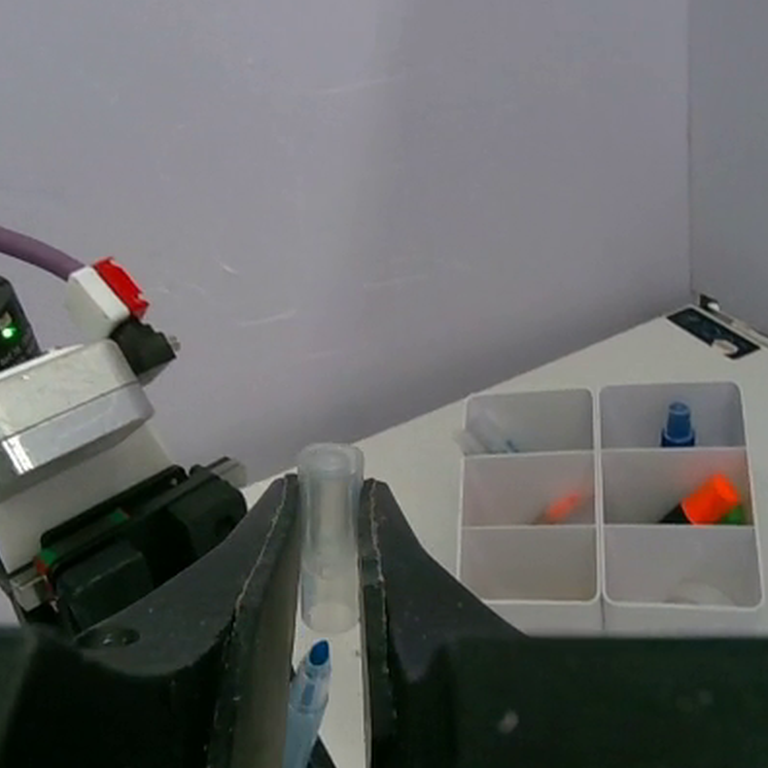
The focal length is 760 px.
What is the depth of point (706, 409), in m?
0.530
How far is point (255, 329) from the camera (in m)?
0.748
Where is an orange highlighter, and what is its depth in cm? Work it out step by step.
Location: (710, 502)
Edge pixels: (683, 524), (732, 486)
Span in the image = sqrt((732 - 683)^2 + (524 - 486)^2) = 62 px
Physical span ≈ 4.0 cm
Distance = focal length * physical span / span in the image = 760 * 4.0 / 62 = 49.0 cm
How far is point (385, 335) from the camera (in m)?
0.796
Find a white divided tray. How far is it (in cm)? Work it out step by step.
Location: (607, 568)
Edge pixels: (461, 510), (752, 506)
Span in the image = sqrt((752 - 461)^2 + (510 - 506)^2) = 291 px
Physical span ≈ 19.3 cm
Distance = focal length * physical span / span in the image = 760 * 19.3 / 291 = 50.4 cm
